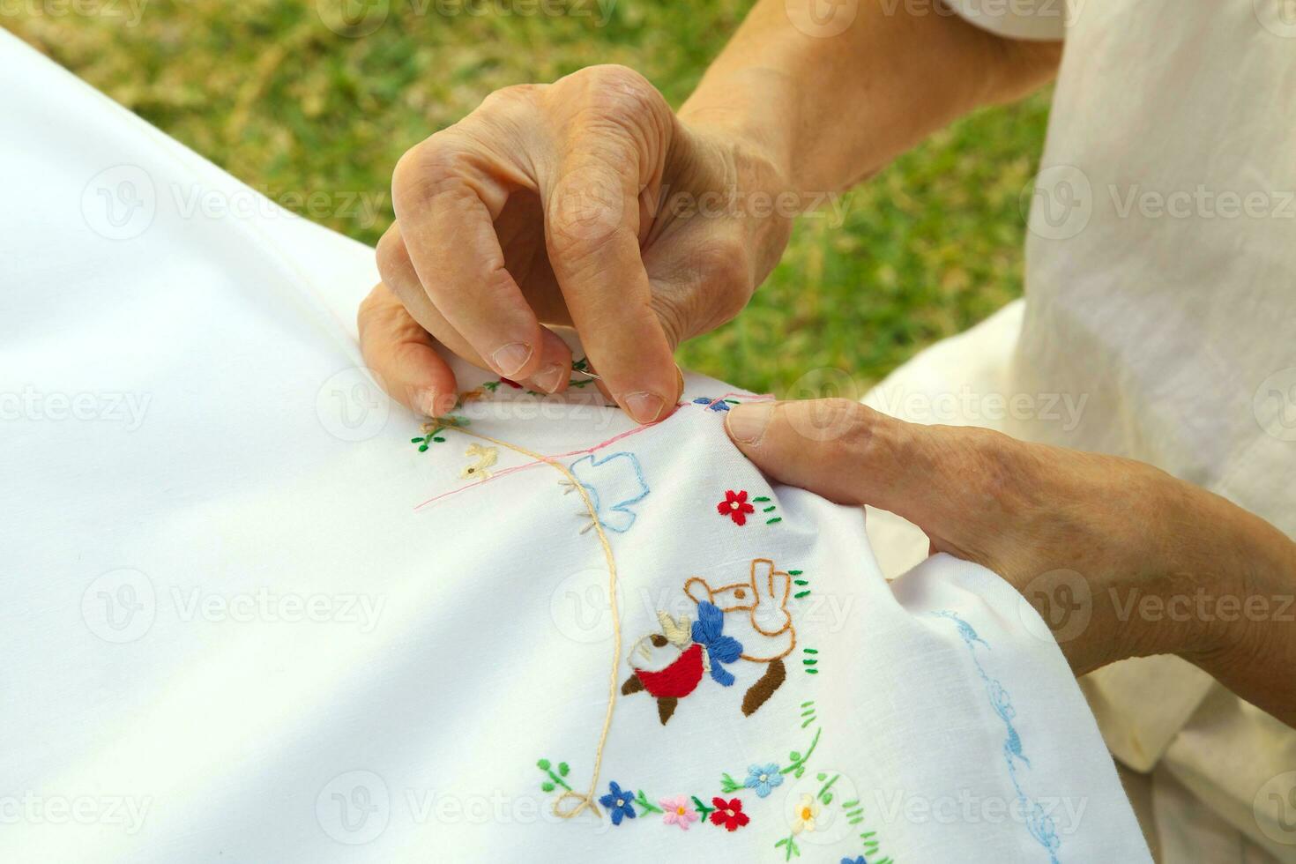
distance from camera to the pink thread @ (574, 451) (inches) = 15
